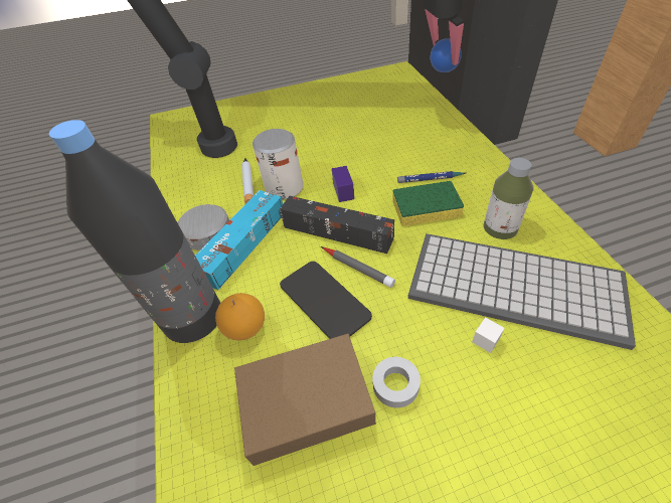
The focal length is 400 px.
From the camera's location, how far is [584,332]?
1.672 feet

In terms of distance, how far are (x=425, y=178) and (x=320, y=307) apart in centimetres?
34.3

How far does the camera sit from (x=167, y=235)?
456 mm

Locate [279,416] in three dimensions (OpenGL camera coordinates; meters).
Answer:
(-0.063, -0.187, -0.451)

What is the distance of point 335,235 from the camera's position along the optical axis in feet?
2.20

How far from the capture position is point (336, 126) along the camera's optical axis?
0.92m

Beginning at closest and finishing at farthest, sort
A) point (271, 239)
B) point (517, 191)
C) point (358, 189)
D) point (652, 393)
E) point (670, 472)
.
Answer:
1. point (670, 472)
2. point (652, 393)
3. point (517, 191)
4. point (271, 239)
5. point (358, 189)

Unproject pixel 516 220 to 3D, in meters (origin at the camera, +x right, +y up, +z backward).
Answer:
(0.289, 0.049, -0.619)

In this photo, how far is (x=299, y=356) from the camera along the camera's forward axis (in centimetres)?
49.9

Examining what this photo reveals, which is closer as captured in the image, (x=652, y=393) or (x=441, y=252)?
(x=652, y=393)

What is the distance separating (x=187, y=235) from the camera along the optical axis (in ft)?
2.21

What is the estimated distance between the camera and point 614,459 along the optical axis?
0.42 m

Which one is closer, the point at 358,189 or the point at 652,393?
the point at 652,393

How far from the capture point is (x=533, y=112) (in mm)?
2310

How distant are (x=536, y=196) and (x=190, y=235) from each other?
61.2 cm

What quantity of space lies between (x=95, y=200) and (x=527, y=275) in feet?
1.81

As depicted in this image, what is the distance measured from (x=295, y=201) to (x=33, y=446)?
4.129 ft
